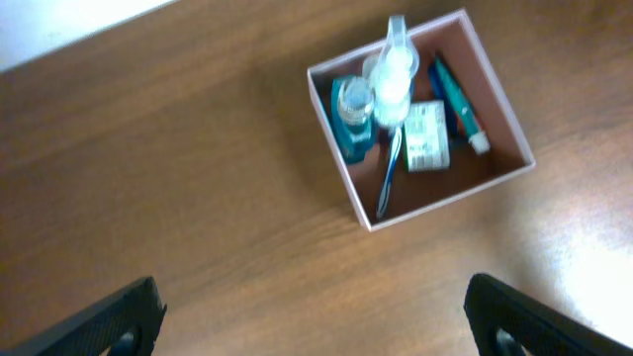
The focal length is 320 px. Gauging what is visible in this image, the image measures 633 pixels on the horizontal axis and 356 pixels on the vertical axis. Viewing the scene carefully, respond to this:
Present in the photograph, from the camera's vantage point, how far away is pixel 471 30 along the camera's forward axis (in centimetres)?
36.1

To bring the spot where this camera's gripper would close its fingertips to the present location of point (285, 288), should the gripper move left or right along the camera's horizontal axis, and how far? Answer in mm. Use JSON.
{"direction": "left", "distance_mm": 43}

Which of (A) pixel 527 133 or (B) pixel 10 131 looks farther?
(B) pixel 10 131

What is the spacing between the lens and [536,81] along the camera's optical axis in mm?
441

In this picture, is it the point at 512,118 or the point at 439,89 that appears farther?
the point at 439,89

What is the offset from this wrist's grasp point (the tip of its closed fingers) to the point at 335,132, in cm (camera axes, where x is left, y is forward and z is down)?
(-2.1, 27.6, -8.8)

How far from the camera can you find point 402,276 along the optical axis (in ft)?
1.39

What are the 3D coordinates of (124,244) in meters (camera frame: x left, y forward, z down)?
(0.271, 0.445, 0.092)

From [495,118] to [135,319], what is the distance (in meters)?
0.41

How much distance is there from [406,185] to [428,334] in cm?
19.7

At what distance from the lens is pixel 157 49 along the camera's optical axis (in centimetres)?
47.2

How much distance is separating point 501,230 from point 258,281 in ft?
1.09

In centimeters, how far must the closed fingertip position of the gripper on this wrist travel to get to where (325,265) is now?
34.5

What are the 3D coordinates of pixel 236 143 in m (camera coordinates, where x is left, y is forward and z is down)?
(0.114, 0.452, -0.049)

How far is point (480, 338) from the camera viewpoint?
0.292ft

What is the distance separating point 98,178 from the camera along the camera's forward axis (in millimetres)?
456

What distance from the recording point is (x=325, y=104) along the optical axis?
41.2cm

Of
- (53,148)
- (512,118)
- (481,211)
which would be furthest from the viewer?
(53,148)

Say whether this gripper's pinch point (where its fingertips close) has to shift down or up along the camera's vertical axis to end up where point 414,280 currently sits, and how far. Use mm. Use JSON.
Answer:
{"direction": "down", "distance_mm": 100}

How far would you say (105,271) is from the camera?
44.2 centimetres

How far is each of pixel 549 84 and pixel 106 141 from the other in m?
0.63

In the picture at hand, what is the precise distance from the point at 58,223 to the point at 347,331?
43.1cm

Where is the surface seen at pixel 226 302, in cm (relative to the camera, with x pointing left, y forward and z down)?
(12.4, 43.1, 16.6)

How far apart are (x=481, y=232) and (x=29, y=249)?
627 millimetres

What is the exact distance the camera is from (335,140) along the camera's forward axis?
0.36 meters

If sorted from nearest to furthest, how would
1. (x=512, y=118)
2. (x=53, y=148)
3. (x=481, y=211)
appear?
(x=512, y=118)
(x=481, y=211)
(x=53, y=148)

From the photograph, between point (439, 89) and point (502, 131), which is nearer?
point (502, 131)
